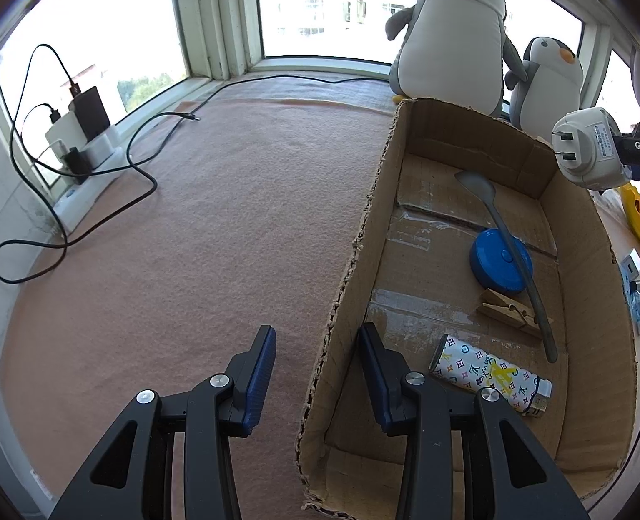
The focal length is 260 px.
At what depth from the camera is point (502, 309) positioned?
0.391 ft

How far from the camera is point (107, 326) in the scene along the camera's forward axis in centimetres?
13.0

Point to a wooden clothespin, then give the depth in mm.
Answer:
(509,313), 117 mm

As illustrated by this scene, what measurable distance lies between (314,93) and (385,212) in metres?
0.293

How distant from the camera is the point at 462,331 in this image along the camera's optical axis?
12.6 cm

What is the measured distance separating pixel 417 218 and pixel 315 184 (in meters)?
0.083

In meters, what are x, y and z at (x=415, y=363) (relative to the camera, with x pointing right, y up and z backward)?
(0.049, -0.053, -0.118)

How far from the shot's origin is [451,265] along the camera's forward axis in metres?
0.151

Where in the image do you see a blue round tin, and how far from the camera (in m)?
(492, 265), 0.135 m

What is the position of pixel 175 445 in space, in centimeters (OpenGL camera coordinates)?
(-7.9, -10.0, -9.5)

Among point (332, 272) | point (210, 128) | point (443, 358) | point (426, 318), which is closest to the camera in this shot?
point (443, 358)

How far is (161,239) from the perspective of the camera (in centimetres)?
17.2

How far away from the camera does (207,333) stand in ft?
0.434

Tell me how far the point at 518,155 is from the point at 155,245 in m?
0.322

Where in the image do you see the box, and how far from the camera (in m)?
(357, 255), 0.088 m

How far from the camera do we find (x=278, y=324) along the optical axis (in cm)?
13.6

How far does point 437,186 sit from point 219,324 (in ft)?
0.623

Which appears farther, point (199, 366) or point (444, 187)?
point (444, 187)

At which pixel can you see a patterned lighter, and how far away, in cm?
(488, 374), 9.8 cm

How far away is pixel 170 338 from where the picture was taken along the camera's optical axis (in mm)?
129

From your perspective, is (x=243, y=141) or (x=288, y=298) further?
(x=243, y=141)
